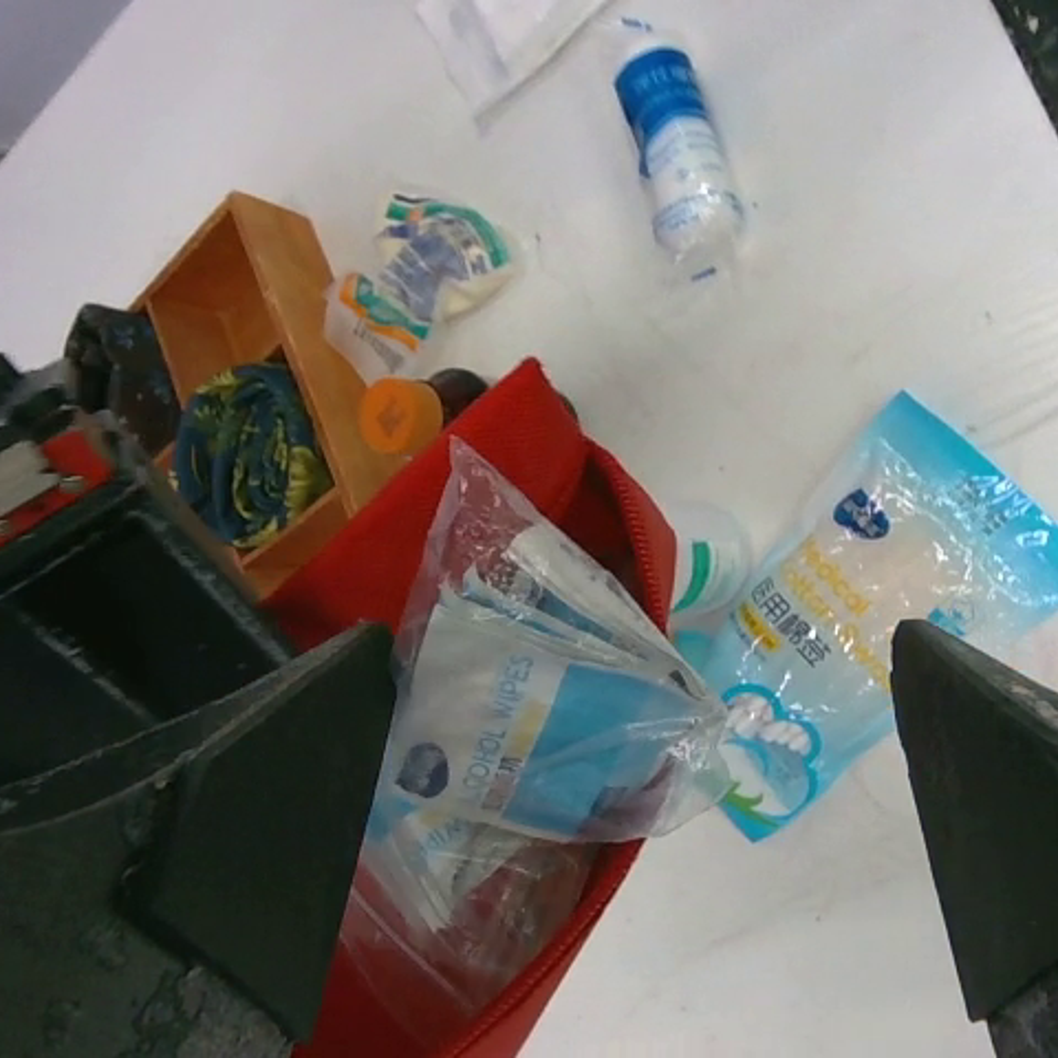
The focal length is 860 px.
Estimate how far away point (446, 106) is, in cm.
42.7
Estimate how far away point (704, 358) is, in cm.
36.1
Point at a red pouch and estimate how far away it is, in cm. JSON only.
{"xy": [523, 430], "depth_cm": 16.5}
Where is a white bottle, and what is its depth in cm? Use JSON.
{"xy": [699, 214], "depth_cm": 33.2}
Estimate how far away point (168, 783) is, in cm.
8.1
